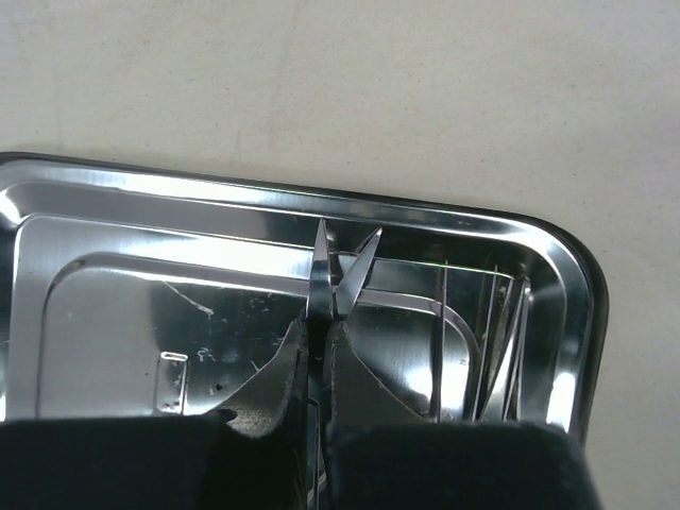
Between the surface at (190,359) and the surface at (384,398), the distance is 10cm.
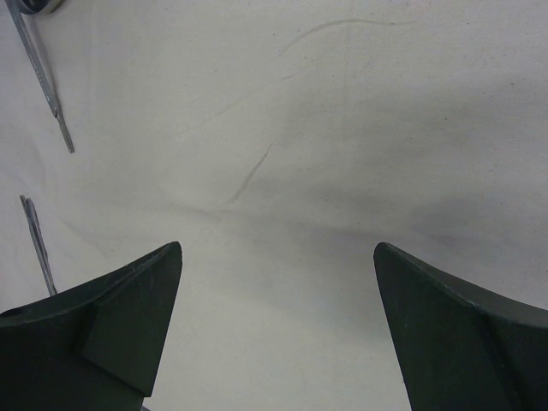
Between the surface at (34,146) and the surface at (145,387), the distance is 28cm.
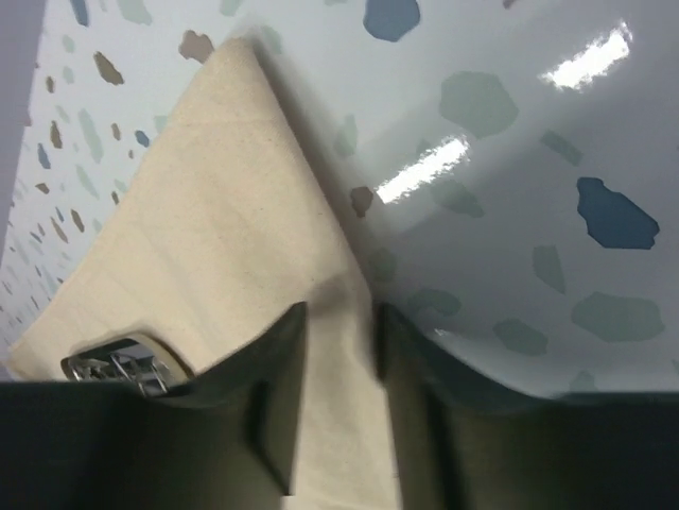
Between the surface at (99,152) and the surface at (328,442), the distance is 18cm.
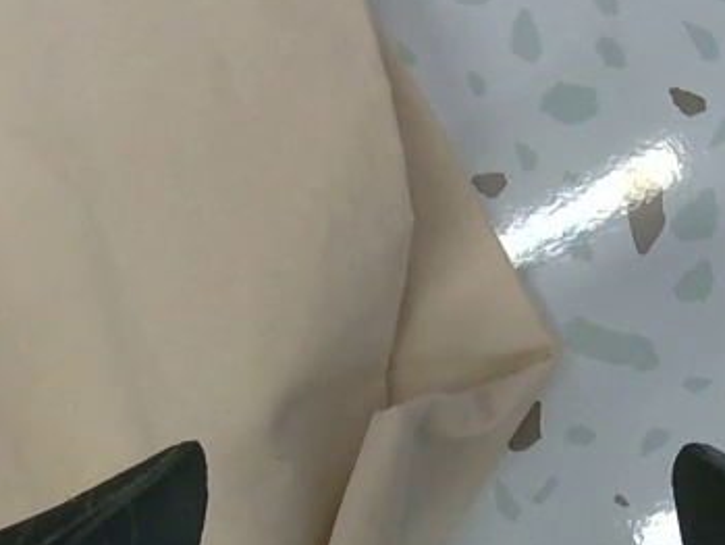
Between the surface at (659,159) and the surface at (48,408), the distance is 23cm.
